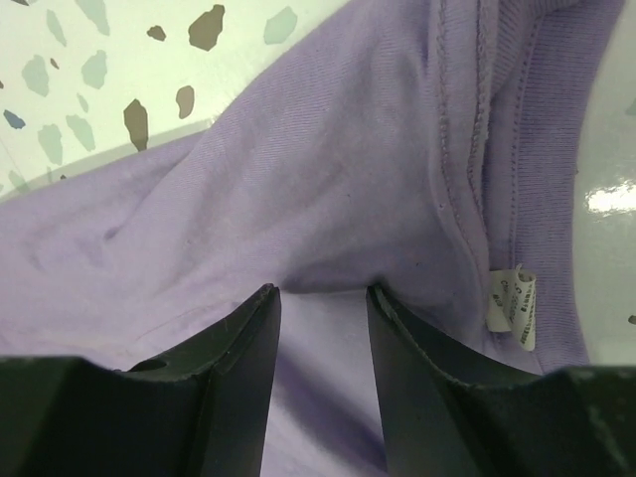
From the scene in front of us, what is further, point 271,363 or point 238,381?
point 271,363

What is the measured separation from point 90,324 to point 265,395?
0.616 ft

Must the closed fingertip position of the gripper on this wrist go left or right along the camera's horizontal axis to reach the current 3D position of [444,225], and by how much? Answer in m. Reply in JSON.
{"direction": "right", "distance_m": 0.039}

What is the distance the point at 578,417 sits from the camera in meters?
0.032

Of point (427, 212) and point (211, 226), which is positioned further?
point (211, 226)

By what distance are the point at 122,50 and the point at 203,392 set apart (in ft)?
0.499

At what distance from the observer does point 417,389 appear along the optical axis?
2.77 inches

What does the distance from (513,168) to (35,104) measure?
8.67 inches

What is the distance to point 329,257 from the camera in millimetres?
146

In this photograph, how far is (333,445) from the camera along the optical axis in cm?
18.2

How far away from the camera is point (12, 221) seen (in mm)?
224

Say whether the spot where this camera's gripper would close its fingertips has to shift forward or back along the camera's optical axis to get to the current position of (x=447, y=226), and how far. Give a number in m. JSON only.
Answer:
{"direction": "back", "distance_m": 0.028}

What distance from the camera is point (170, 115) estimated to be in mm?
159

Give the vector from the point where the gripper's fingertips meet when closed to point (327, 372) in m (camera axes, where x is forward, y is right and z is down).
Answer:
(0.027, 0.002, 0.040)

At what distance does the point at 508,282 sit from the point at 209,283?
0.414ft

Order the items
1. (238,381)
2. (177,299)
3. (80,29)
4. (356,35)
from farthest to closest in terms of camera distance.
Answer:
1. (177,299)
2. (80,29)
3. (356,35)
4. (238,381)

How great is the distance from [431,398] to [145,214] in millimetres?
156

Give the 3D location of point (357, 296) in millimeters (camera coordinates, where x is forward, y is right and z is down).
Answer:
(153, 12, 20)

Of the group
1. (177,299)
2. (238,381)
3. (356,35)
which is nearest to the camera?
(238,381)

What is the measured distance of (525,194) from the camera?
114 mm

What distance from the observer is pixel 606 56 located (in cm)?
9.4

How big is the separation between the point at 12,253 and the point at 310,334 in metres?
0.203

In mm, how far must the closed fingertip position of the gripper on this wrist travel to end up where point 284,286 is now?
20

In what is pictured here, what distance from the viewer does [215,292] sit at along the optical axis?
183 millimetres

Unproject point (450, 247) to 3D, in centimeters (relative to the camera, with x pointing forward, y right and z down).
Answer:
(12.6, 4.0, 0.1)

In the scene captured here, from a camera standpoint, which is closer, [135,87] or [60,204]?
[135,87]

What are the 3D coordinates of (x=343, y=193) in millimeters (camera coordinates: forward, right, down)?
(133, 6, -17)
